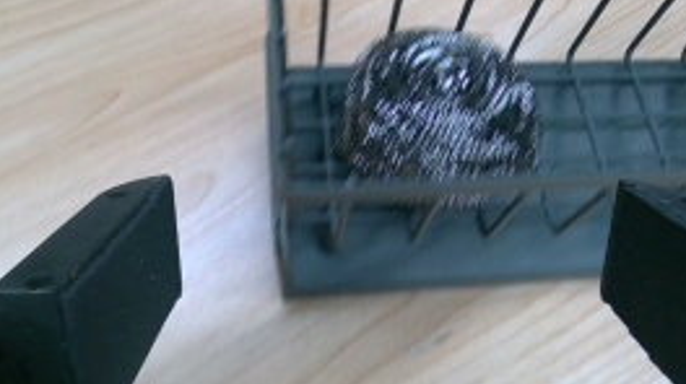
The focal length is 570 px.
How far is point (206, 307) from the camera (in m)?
0.231
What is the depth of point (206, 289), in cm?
23.5
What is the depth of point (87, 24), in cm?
29.0
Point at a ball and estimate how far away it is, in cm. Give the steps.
Location: (443, 110)
Edge pixels: (345, 100), (532, 108)
Apparent size = √((532 - 345)² + (108 - 100)²) = 187 px
True size ≈ 6.2 cm
Distance from the camera = focal length · true size / apparent size = 570 · 6.2 / 187 = 18.9 cm
